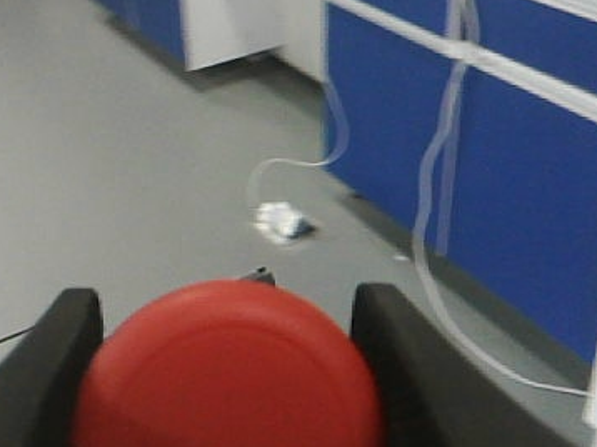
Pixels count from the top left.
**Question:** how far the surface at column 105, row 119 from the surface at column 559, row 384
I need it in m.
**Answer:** About 1.38 meters.

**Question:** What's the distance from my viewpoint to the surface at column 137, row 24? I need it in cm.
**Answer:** Depth: 260 centimeters.

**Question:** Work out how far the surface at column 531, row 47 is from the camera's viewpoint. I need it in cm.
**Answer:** That's 128 centimeters.

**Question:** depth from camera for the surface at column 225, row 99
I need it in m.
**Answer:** About 2.39 meters.

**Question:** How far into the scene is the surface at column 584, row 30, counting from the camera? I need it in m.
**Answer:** Approximately 1.18 meters.

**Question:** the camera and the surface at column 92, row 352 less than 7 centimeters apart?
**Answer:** No.

